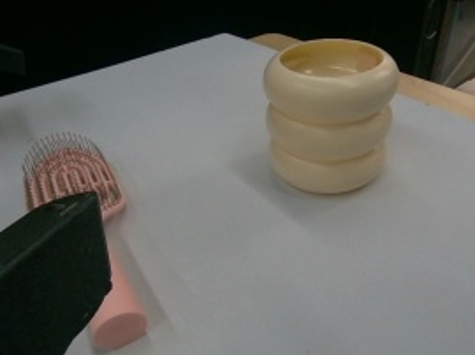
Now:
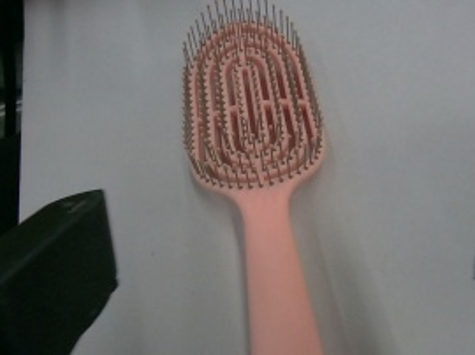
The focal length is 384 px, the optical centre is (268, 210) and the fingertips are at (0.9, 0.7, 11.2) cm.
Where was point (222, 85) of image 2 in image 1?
[53, 184]
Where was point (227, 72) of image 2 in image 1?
[56, 177]
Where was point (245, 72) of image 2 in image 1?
[68, 174]
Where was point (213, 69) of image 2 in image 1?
[46, 178]
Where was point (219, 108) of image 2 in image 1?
[52, 196]
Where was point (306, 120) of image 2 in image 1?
[112, 189]
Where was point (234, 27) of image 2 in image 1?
[58, 153]
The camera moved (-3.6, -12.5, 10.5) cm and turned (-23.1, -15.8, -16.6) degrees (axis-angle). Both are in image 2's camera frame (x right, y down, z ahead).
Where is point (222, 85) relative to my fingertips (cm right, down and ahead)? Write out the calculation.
Match in image 1: (53, 184)
Lens distortion: small
Corrected for the turn = (53, 184) rotated by (23.1, 15.8, 16.6) degrees = (195, -22)
Shift in y = -22 - 85 = -107 px
Pixels from centre = -22 - 210 = -232 px
Depth = (focal length * move down - pixels from centre * move ahead) / shift = (384 * (-12.5) - (-232) * 10.5) / (-107) = (-4800 - (-2436)) / (-107) = -2364 / (-107) = 22.1 cm
Right of the camera = (x - centre x) * depth / focal length = (222 - 268) * 22.1 / 384 = -2.6 cm
Down from the camera = (y - centre y) * depth / focal length = (85 - 210) * 22.1 / 384 = -7.2 cm
Offset = (right, down, depth) - fingertips = (-2.6, -7.2, 22.1) - (0.9, 0.7, 11.2) = (-3.5, -7.9, 10.9) cm
Between the fingers? no
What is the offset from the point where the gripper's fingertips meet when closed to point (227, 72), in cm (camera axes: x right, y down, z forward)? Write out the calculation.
Match in image 1: (56, 177)
Lens distortion: small
Corrected for the turn = (56, 177) rotated by (23.1, 15.8, 16.6) degrees = (199, -30)
Shift in y = -30 - 72 = -102 px
Pixels from centre = -30 - 210 = -240 px
Depth = (focal length * move down - pixels from centre * move ahead) / shift = (384 * (-12.5) - (-240) * 10.5) / (-102) = (-4800 - (-2520)) / (-102) = -2280 / (-102) = 22.4 cm
Right of the camera = (x - centre x) * depth / focal length = (227 - 268) * 22.4 / 384 = -2.4 cm
Down from the camera = (y - centre y) * depth / focal length = (72 - 210) * 22.4 / 384 = -8.0 cm
Offset = (right, down, depth) - fingertips = (-2.4, -8.0, 22.4) - (0.9, 0.7, 11.2) = (-3.3, -8.7, 11.2) cm
Between the fingers? no
